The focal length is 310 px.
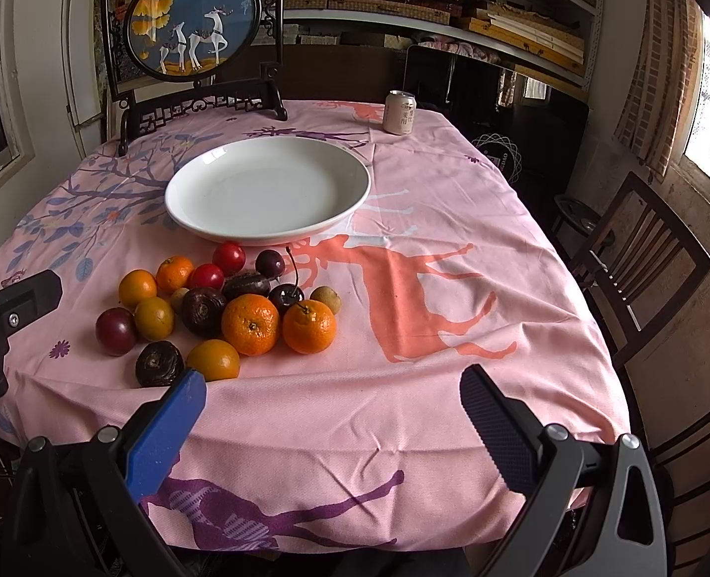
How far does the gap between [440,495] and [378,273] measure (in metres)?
0.203

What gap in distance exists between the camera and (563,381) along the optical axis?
8.77 inches

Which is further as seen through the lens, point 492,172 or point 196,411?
point 492,172

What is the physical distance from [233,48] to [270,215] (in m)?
0.495

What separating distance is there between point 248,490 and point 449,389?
0.511 feet

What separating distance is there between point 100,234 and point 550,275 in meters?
0.566

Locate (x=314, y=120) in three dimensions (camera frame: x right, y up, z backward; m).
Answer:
(-0.084, 0.369, -0.597)

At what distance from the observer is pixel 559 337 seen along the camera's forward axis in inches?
9.54

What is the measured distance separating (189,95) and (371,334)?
2.141ft

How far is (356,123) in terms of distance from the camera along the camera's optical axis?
0.603 metres

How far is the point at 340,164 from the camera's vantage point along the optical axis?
0.401 metres

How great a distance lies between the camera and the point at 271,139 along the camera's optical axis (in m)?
0.423

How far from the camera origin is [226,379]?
185mm

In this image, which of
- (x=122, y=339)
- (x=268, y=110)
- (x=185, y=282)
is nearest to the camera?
(x=122, y=339)

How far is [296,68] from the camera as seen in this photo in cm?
104.0

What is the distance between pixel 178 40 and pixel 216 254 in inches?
22.03

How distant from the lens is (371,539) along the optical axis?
14.2 centimetres

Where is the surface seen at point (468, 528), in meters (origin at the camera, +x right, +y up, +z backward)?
(0.078, -0.157, -0.145)

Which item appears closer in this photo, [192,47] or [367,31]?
[192,47]

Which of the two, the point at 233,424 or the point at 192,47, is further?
the point at 192,47

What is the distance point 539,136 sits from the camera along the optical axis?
1133mm

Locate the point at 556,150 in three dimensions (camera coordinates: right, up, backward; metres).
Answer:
(1.007, 0.663, -1.156)

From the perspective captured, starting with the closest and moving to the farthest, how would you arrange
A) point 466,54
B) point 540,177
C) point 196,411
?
point 196,411 → point 466,54 → point 540,177
